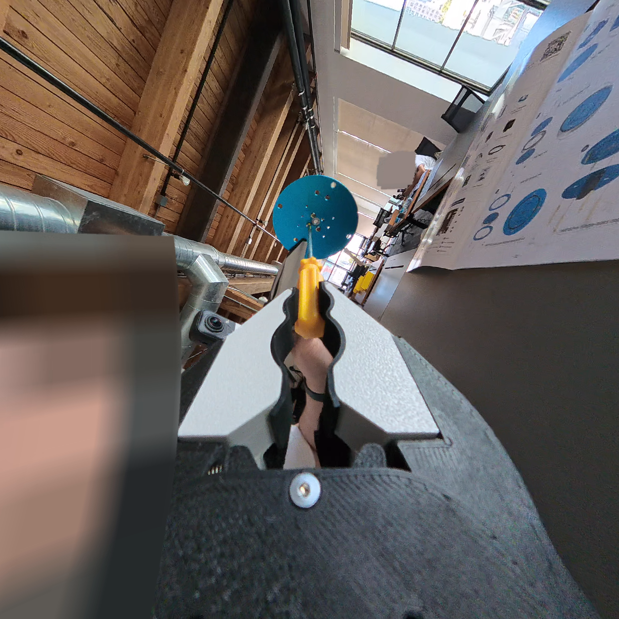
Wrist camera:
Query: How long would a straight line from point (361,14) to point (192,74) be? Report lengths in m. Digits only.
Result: 3.04
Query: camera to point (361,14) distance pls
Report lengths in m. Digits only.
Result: 3.62
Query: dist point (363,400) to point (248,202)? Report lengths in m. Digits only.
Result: 4.83
